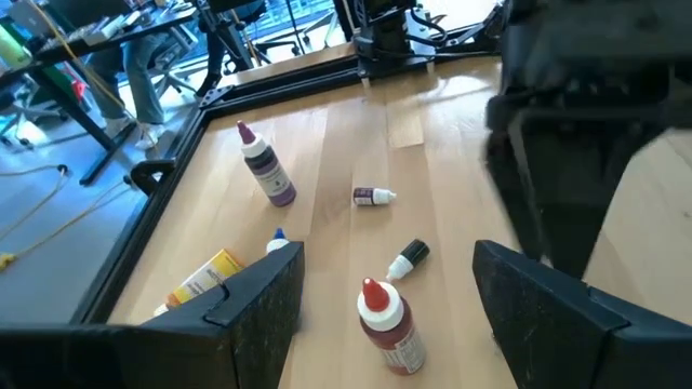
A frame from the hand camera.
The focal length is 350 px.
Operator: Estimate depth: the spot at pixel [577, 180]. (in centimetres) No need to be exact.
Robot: 15
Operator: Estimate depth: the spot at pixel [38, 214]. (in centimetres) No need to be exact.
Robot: 257
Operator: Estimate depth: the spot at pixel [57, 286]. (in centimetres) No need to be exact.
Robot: 195
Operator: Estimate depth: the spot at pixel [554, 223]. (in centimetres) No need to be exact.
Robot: 16
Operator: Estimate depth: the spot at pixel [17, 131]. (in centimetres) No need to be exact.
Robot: 369
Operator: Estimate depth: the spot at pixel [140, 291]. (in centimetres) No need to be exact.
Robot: 42
